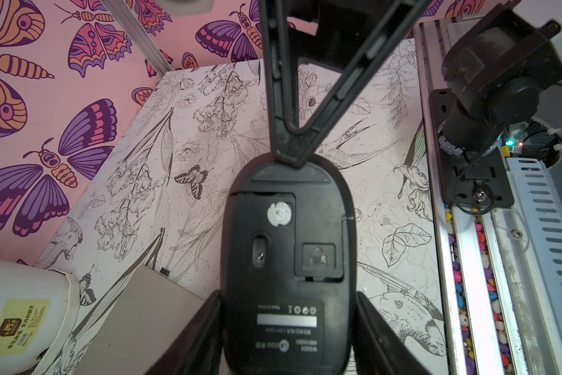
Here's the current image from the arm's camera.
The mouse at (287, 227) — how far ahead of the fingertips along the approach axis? roughly 7 mm
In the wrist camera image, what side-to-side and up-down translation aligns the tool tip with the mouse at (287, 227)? left 1 mm, up 34 mm
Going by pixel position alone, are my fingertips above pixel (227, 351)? yes
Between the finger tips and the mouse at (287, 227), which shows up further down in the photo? the finger tips
